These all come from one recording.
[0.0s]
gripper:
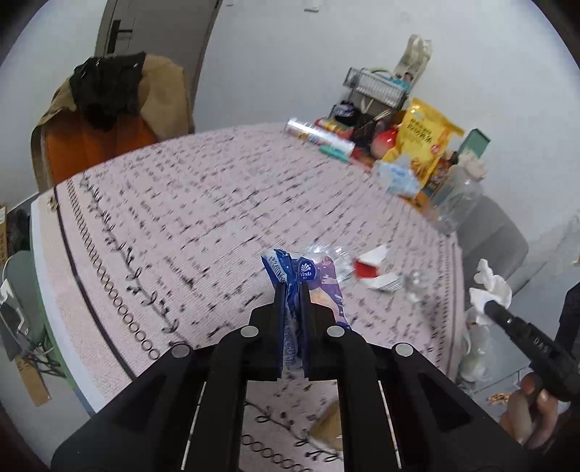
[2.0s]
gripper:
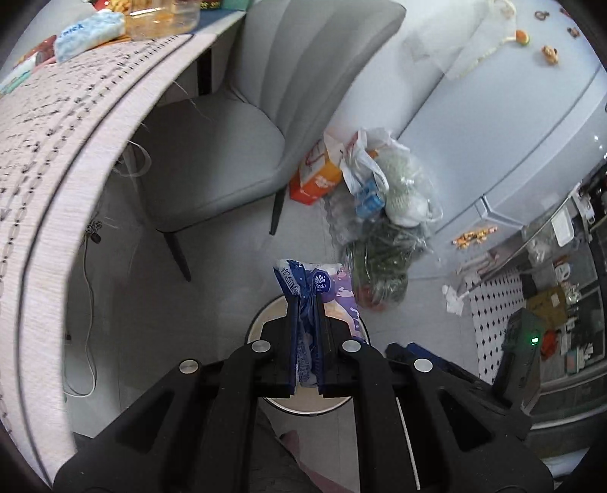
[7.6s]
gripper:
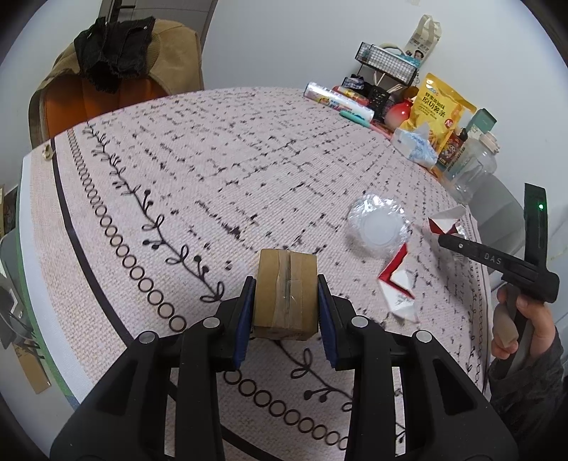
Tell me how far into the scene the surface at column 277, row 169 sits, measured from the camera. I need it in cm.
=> 24.1 cm
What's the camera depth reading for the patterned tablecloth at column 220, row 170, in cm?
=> 20.8 cm
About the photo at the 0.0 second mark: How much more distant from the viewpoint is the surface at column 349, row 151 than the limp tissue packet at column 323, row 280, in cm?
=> 44.9 cm
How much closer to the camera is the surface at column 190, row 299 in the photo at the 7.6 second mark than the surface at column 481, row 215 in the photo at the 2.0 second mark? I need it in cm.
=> 43.6 cm
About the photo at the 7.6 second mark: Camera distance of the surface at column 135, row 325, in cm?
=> 9.6 cm
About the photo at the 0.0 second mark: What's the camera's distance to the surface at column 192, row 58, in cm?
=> 120.2 cm
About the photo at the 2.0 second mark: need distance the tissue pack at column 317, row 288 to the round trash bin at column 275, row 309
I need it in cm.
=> 29.4 cm
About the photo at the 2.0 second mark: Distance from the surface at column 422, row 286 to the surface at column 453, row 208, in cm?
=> 54.0 cm
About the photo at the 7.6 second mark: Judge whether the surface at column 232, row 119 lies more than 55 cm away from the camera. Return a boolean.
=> false
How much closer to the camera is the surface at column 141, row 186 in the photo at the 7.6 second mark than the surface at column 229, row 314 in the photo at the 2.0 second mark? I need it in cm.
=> 60.8 cm
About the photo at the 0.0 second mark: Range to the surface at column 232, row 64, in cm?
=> 117.7 cm
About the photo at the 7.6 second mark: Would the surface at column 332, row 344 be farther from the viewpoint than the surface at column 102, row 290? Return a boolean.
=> false
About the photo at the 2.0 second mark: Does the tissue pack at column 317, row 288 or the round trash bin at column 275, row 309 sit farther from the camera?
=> the round trash bin
